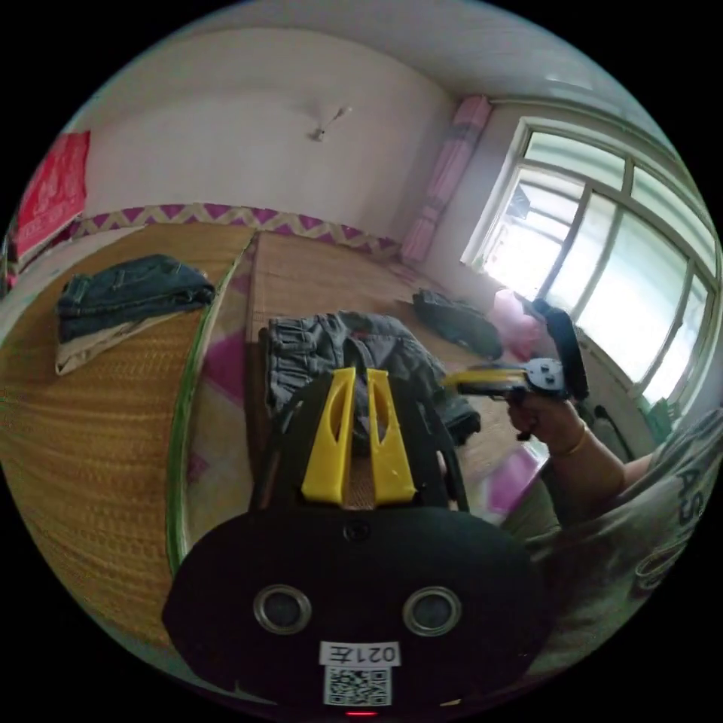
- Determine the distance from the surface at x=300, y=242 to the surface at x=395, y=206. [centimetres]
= 101.4
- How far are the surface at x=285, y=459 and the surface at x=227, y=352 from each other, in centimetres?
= 34.7
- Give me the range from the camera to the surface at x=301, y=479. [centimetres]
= 6.4
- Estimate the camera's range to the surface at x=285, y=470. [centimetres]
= 6.7
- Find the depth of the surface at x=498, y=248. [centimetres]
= 141.2
